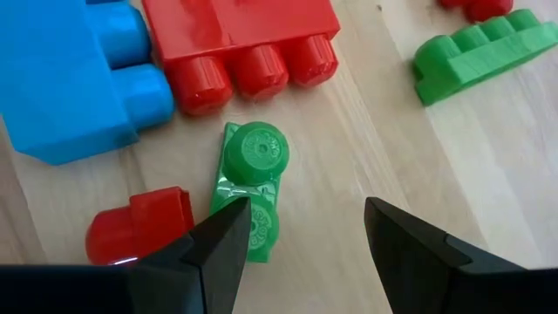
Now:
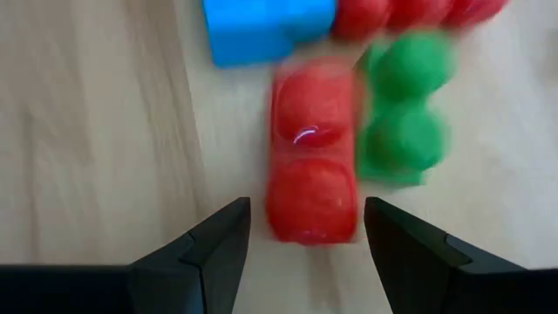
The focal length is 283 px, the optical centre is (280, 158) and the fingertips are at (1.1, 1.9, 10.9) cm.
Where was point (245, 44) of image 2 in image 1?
[75, 146]
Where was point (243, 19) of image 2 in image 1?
[60, 134]
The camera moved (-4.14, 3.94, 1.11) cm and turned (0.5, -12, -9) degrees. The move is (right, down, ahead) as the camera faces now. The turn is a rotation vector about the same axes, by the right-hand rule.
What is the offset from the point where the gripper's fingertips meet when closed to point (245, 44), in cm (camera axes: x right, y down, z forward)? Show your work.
Same point in image 1: (75, 146)
Lens distortion: small
Without the rotation = (75, 146) rotated by (-0.5, 12, 9) degrees = (158, 126)
Disparity in x = 158 - 245 = -87 px
Pixels from centre = 158 - 280 = -122 px
Depth = (focal length * move right - pixels from centre * move ahead) / disparity = (283 * (-4.14) - (-122) * 1.11) / (-87) = (-1171.62 - (-135.42)) / (-87) = -1036.2 / (-87) = 11.9 cm
Right of the camera = (x - centre x) * depth / focal length = (245 - 280) * 11.9 / 283 = -1.5 cm
Down from the camera = (y - centre y) * depth / focal length = (44 - 158) * 11.9 / 283 = -4.8 cm
Offset = (right, down, depth) - fingertips = (-1.5, -4.8, 11.9) - (1.1, 1.9, 10.9) = (-2.6, -6.7, 1.0) cm
Is that point where the fingertips would close? no
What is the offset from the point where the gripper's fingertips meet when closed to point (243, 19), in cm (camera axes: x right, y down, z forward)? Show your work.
Same point in image 1: (60, 134)
Lens distortion: small
Without the rotation = (60, 134) rotated by (-0.5, 12, 9) degrees = (148, 114)
Disparity in x = 148 - 243 = -95 px
Pixels from centre = 148 - 280 = -132 px
Depth = (focal length * move right - pixels from centre * move ahead) / disparity = (283 * (-4.14) - (-132) * 1.11) / (-95) = (-1171.62 - (-146.52)) / (-95) = -1025.1 / (-95) = 10.8 cm
Right of the camera = (x - centre x) * depth / focal length = (243 - 280) * 10.8 / 283 = -1.4 cm
Down from the camera = (y - centre y) * depth / focal length = (19 - 158) * 10.8 / 283 = -5.3 cm
Offset = (right, down, depth) - fingertips = (-1.4, -5.3, 10.8) - (1.1, 1.9, 10.9) = (-2.5, -7.2, -0.1) cm
Is that point where the fingertips would close? no
